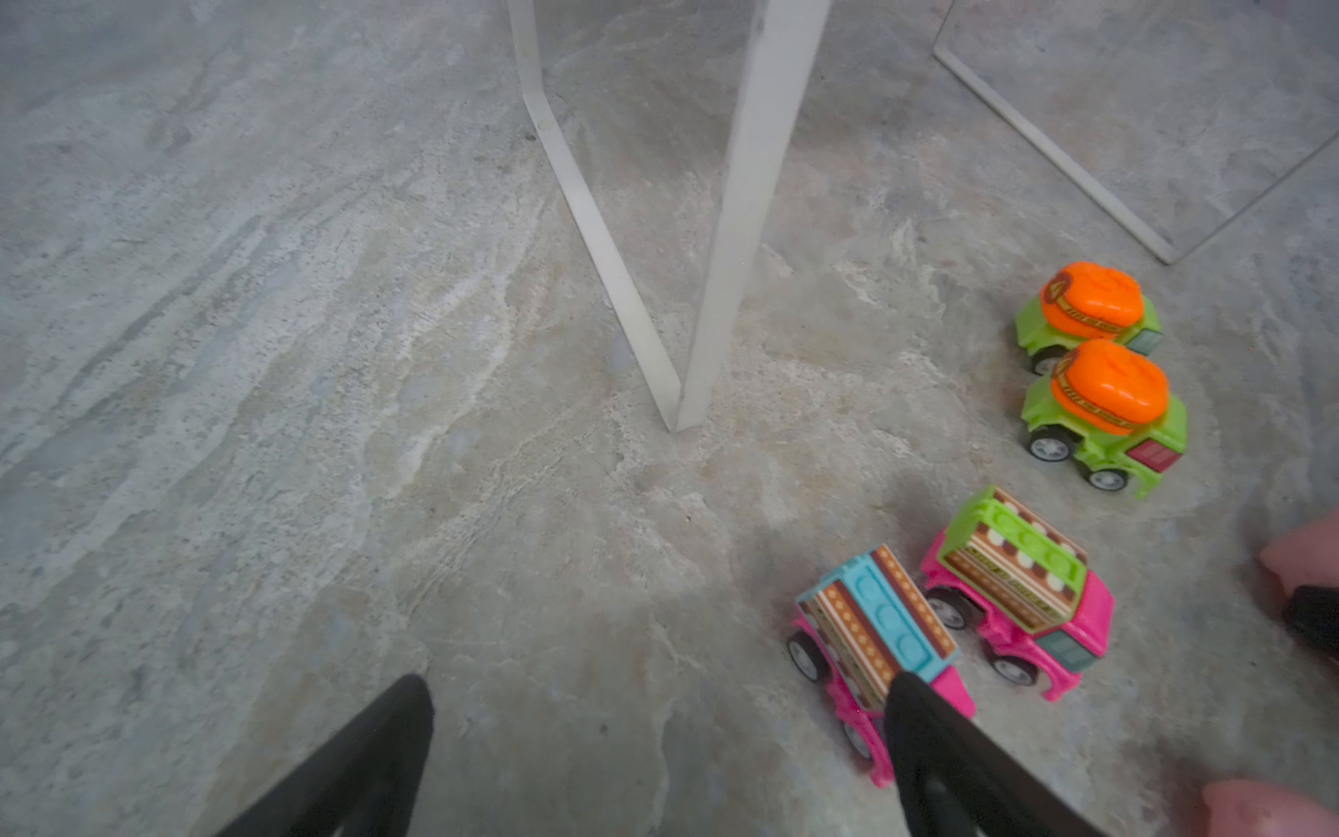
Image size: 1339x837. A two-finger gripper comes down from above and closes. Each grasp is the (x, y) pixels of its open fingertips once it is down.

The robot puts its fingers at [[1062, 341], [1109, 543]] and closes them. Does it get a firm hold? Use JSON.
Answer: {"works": false, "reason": "blocked"}

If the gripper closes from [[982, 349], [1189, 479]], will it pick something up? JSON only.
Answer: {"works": true}

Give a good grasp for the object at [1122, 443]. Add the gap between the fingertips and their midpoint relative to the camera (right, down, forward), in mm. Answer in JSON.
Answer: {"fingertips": [[977, 371], [1199, 496]], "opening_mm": 85, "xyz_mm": [162, 1, 179]}

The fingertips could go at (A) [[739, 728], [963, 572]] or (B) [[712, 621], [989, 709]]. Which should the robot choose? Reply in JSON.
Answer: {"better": "B", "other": "blocked"}

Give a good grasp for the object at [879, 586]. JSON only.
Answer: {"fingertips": [[745, 555], [980, 738]]}

